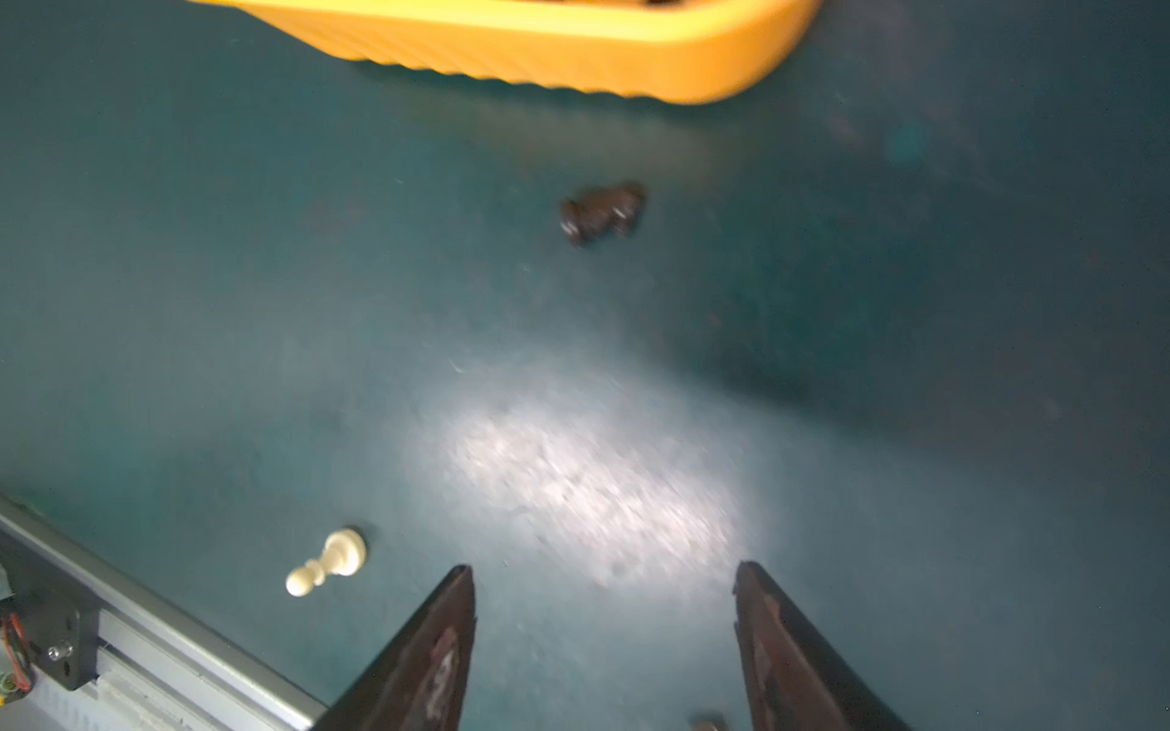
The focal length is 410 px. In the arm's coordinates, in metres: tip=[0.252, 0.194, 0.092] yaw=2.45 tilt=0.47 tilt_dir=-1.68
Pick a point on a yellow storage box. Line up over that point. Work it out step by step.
Yellow storage box: at (568, 57)
Spot straight below the gripper: (646, 472)
Offset right in the image ≈ -0.019 m
Offset up in the image ≈ 0.135 m
Image right, in the arm's axes = (cos(yaw), sin(yaw)) = (cos(2.45), sin(2.45)) = (-0.770, 0.638)
Image up, in the arm's axes = (-sin(yaw), cos(yaw)) = (-0.638, -0.770)
Move = offset right * image right + offset up * image up = -0.019 * (-0.770, 0.638) + 0.135 * (-0.638, -0.770) = (-0.072, -0.116) m
New position = tip + move = (0.252, 0.194) + (-0.072, -0.116) = (0.180, 0.078) m
Length of the move = sqrt((-0.072)^2 + (-0.116)^2) = 0.137 m
Lined up before the move (within 0.02 m)? 0.137 >= 0.02, so no
